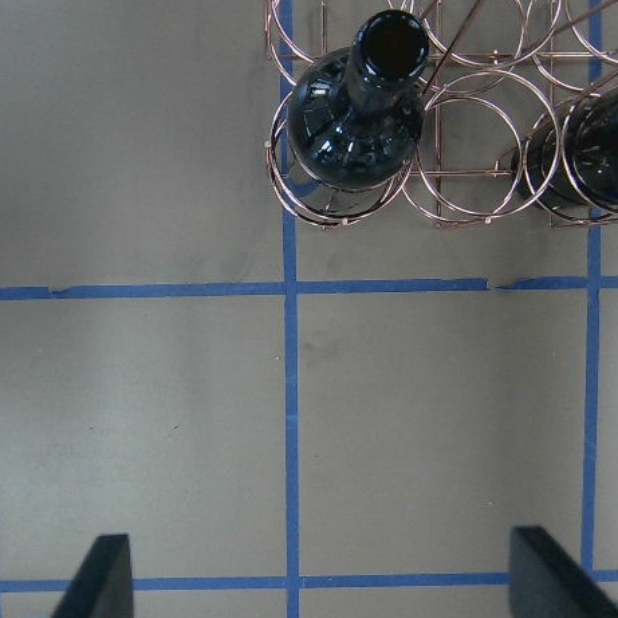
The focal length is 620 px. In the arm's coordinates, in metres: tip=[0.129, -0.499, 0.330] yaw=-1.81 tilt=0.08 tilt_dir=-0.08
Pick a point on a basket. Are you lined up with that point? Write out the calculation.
Basket: at (468, 196)
Where the gripper would land: (292, 383)
Offset right in the picture ≈ 0.140 m
Offset up in the picture ≈ 0.144 m
Picture right, in the arm's axes = (cos(yaw), sin(yaw)) = (cos(-1.81), sin(-1.81)) = (-0.237, -0.972)
Picture up, in the arm's axes = (-sin(yaw), cos(yaw)) = (0.972, -0.237)
Move = offset right × picture right + offset up × picture up = 0.140 × (-0.237, -0.972) + 0.144 × (0.972, -0.237) = (0.107, -0.170) m
Target = tip + move = (0.129, -0.499) + (0.107, -0.170) = (0.236, -0.669) m
Distance to move = √(0.107² + (-0.170)²) = 0.201 m
Lined up (within 0.02 m)? 0.201 ≥ 0.02, so no
